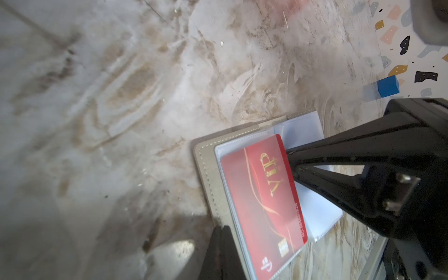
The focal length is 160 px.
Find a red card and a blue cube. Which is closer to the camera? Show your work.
Red card: pixel (255, 167), depth ≈ 10.9 cm
Blue cube: pixel (388, 85), depth ≈ 37.1 cm
Compare the depths: 10.9 < 37.1
Answer: red card
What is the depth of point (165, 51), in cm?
9.5
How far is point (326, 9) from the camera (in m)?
0.253
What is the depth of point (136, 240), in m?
0.076
